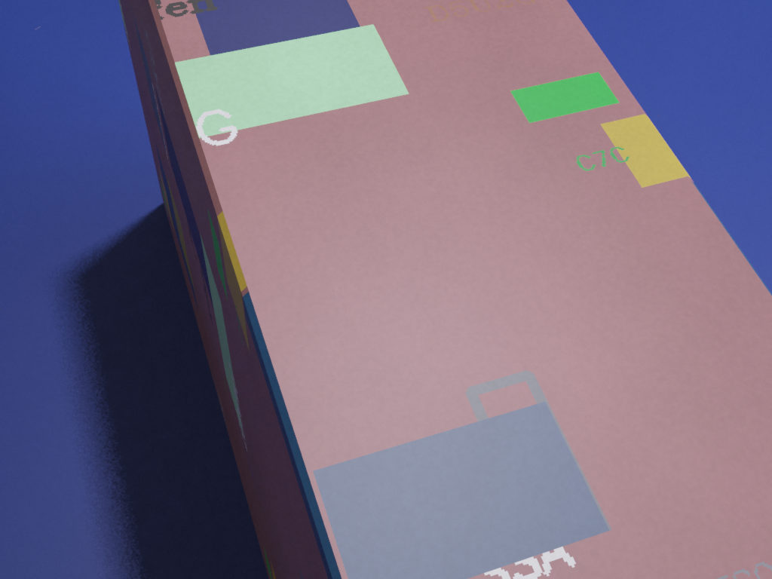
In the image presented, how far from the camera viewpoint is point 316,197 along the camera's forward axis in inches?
4.85

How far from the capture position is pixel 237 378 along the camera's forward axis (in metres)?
0.17

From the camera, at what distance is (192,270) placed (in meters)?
0.24

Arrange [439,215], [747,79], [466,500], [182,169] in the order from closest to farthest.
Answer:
1. [466,500]
2. [439,215]
3. [182,169]
4. [747,79]

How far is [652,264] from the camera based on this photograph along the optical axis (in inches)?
4.70

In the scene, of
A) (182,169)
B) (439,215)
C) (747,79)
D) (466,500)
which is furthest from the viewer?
(747,79)

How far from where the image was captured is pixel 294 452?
0.338 ft

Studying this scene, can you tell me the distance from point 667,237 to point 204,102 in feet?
0.21

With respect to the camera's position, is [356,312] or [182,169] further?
[182,169]

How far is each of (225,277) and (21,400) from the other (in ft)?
0.60

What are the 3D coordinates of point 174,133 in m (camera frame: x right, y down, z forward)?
(-0.037, -0.027, 0.167)

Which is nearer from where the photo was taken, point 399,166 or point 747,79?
point 399,166

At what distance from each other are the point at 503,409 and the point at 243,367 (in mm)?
53

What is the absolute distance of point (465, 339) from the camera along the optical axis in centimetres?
11.2

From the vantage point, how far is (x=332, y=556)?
0.10m

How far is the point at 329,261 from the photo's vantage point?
11.7 centimetres

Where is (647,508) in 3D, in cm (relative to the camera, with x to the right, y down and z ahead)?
(2.8, 2.3, 10.0)

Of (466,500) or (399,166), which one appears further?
(399,166)

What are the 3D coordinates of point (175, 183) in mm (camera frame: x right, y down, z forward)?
(-47, -24, 213)

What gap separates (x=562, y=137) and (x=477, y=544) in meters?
0.06

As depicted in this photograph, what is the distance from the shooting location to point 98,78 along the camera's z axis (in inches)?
14.82

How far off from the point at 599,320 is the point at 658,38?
12.79 inches

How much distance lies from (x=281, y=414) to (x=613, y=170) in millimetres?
56
